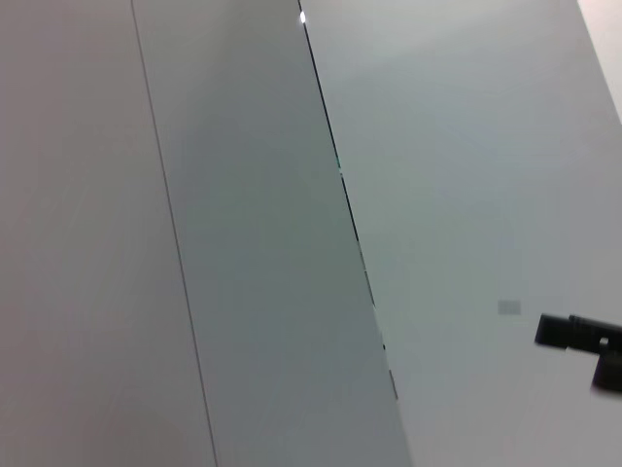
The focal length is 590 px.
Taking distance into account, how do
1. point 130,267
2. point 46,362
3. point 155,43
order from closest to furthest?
point 46,362, point 130,267, point 155,43

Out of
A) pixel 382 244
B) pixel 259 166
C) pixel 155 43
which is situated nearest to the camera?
pixel 155 43

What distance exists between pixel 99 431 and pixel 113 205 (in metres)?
0.203

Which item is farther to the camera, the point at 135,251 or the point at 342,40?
the point at 342,40

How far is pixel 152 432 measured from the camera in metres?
0.529

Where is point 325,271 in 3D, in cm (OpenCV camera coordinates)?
(2.9, 5.1, 85.1)

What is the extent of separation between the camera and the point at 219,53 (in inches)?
30.88

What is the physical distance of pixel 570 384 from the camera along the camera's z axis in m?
0.795

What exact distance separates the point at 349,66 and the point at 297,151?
19.0 centimetres

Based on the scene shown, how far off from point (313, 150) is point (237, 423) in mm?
452

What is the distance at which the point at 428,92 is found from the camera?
0.900m

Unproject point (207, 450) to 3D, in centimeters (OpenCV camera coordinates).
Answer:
(-9.4, 20.7, 57.5)

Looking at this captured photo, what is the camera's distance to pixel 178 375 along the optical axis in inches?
22.53

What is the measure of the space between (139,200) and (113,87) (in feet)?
0.395

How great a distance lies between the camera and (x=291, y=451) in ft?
2.216

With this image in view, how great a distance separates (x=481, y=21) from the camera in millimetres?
862

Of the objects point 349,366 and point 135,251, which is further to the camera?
point 349,366

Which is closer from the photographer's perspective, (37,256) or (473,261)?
(37,256)

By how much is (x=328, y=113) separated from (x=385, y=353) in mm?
400

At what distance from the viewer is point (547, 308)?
811 millimetres

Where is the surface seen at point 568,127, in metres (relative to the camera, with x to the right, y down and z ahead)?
(0.355, -0.146, 0.805)

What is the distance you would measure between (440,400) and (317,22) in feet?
2.090

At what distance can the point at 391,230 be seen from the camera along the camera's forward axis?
3.044ft
